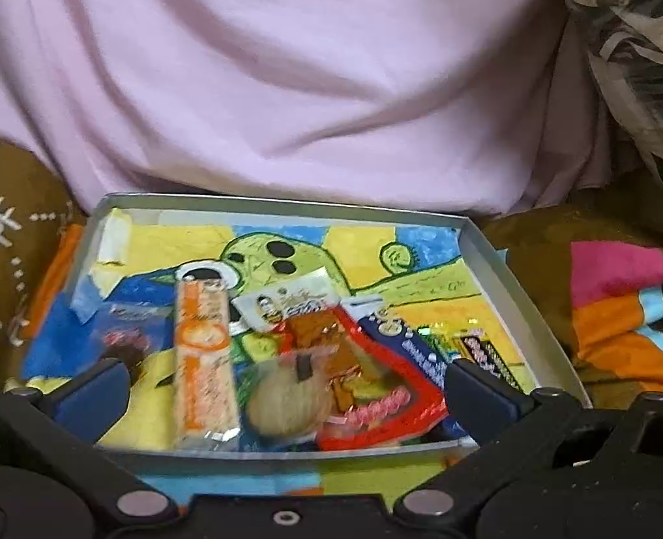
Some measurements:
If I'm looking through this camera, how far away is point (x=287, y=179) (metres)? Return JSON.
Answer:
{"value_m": 0.437}
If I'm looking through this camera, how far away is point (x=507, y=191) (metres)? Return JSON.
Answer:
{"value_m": 0.513}
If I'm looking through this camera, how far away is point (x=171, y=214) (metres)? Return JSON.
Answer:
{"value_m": 0.422}
